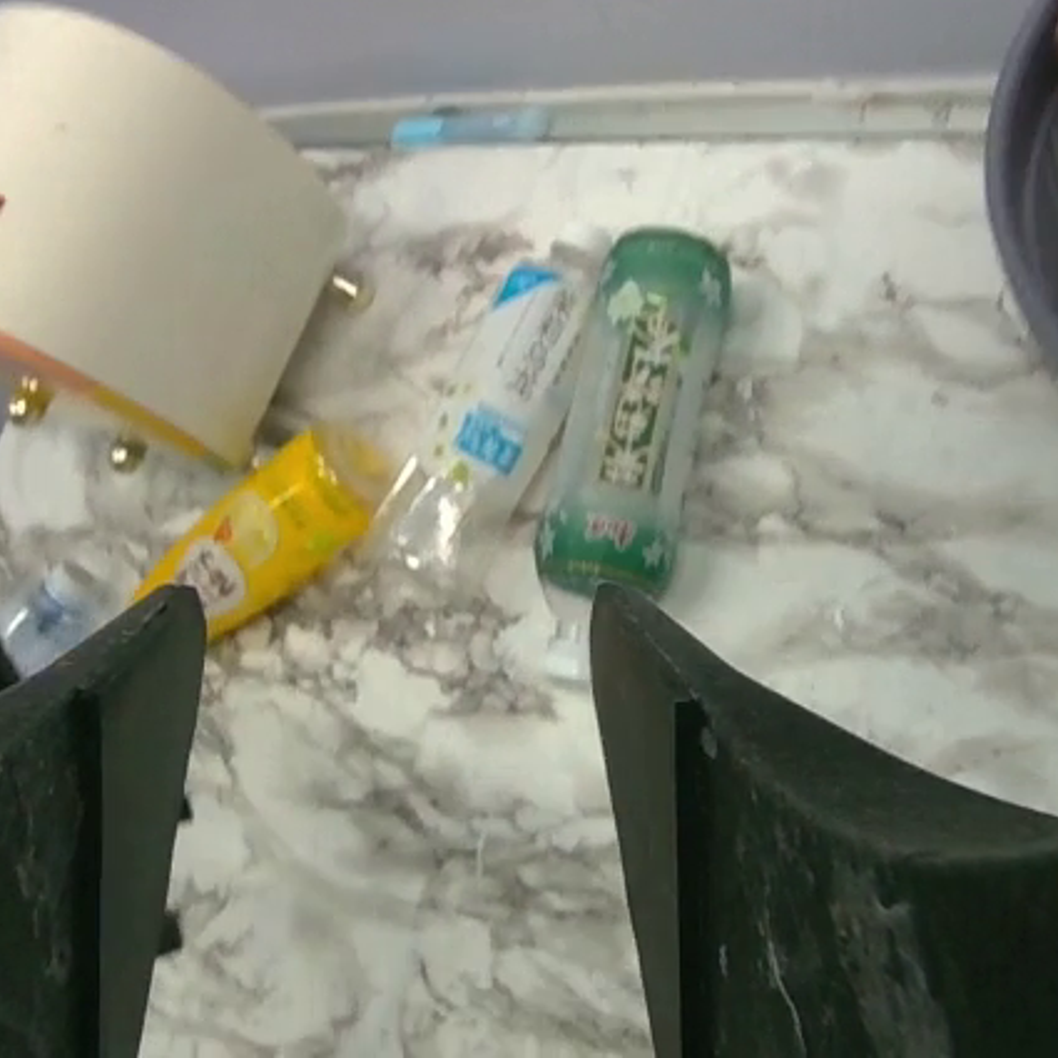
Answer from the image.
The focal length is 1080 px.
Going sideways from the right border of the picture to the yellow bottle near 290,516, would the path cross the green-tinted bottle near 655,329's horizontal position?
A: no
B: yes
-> B
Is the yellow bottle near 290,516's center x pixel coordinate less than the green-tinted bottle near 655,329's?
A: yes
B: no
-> A
